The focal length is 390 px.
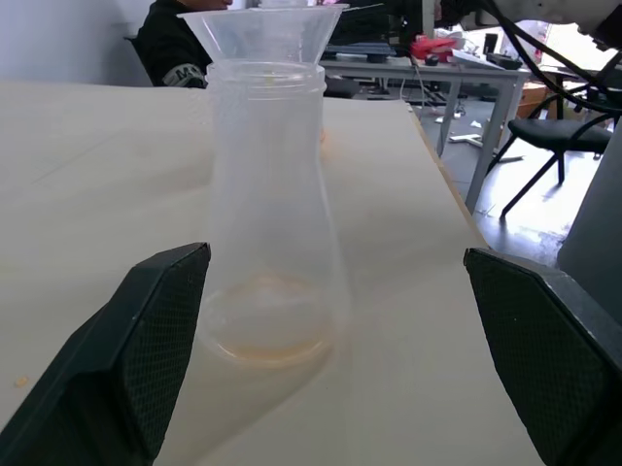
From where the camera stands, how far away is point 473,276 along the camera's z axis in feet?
0.326

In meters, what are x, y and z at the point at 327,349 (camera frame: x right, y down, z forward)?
(0.008, 0.055, 0.183)

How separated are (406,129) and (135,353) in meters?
0.515

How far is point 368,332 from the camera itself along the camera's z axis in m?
0.193

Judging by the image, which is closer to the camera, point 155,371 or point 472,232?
point 155,371

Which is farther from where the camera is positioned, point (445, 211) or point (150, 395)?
point (445, 211)

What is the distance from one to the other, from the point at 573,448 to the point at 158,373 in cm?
7.2

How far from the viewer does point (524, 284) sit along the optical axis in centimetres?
7.5

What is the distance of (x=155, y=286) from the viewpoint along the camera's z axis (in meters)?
0.069

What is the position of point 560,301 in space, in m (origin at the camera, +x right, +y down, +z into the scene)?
(0.044, 0.012, 0.066)

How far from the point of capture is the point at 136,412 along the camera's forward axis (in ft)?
0.199

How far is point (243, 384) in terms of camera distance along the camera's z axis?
164mm

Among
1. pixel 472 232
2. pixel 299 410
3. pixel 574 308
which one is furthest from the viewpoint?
pixel 472 232

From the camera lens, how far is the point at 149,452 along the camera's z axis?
0.065 m

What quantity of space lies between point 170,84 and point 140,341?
0.966m

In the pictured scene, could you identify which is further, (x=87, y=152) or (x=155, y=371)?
(x=87, y=152)

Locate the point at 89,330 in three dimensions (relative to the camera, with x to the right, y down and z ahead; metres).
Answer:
(-0.035, 0.015, 0.060)

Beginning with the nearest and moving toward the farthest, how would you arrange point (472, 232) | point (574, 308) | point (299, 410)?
point (574, 308), point (299, 410), point (472, 232)

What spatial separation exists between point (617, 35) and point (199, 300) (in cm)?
40.5

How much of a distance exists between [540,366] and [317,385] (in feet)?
0.371

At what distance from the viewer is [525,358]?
7.4cm

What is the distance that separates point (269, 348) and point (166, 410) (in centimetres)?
11.2

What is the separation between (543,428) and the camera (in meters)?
0.070
